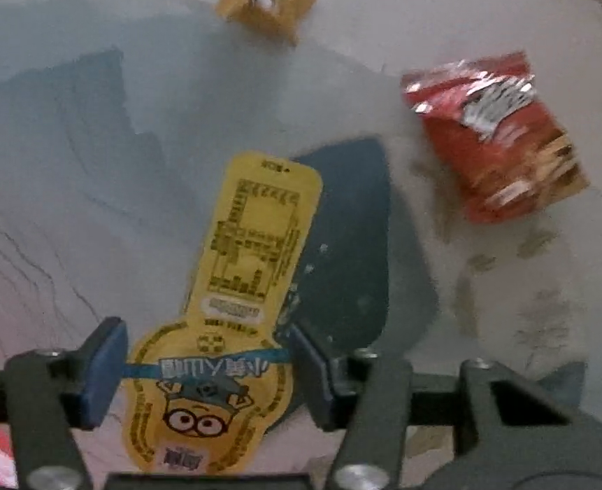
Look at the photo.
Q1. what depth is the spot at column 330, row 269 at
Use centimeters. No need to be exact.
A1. It's about 28cm away.

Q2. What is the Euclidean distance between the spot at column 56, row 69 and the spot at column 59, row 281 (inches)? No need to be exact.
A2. Straight line: 5in.

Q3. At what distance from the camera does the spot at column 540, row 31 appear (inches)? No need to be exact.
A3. Looks like 14in.

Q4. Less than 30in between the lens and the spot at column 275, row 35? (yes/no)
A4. Yes.

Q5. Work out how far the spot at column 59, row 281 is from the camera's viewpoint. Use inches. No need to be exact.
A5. Close to 10in.

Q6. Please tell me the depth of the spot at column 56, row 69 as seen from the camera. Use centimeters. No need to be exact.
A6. Looks like 28cm.

